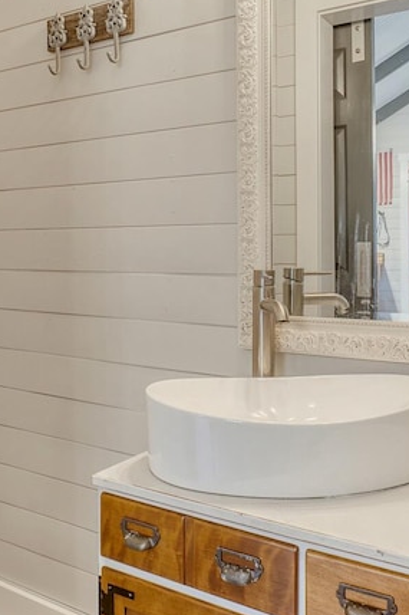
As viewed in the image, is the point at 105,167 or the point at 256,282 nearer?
the point at 256,282

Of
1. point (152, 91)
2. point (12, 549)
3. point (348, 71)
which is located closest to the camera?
point (348, 71)

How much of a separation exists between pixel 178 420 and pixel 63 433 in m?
1.03

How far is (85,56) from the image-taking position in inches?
74.3

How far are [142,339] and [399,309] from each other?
28.2 inches

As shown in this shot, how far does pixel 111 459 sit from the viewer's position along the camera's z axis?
6.35ft

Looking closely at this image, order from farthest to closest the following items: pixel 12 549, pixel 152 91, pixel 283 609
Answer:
pixel 12 549, pixel 152 91, pixel 283 609

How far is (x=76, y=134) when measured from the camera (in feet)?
6.40

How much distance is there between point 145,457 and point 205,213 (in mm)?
638

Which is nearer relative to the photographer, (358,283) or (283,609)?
(283,609)

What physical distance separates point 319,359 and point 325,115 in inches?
21.1

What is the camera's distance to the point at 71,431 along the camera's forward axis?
2035mm

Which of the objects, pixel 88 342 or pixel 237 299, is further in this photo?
pixel 88 342

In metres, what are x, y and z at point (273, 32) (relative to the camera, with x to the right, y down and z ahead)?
(0.16, -0.63, 1.53)

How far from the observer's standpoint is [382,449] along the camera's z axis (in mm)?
1065

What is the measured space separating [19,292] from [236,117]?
3.09 ft

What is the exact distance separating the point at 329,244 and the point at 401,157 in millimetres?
239

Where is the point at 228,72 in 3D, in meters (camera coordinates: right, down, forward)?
(0.06, -0.56, 1.62)

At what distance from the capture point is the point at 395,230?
141 centimetres

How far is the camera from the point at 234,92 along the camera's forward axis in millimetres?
1607

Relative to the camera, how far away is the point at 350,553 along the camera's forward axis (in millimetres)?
955

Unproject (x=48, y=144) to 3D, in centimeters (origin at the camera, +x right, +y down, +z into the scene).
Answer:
(-46, -49, 203)

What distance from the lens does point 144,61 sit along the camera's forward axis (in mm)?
1777
